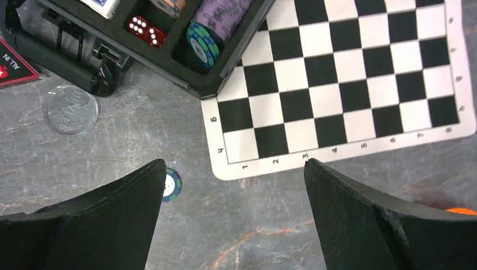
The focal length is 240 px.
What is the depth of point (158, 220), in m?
0.287
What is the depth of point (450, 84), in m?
0.303
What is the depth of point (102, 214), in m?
0.079
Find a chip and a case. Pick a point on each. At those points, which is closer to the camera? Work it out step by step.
Chip: at (172, 187), depth: about 28.5 cm
Case: at (172, 60), depth: about 23.2 cm
Comparison: 23.2 < 28.5
Closer: case
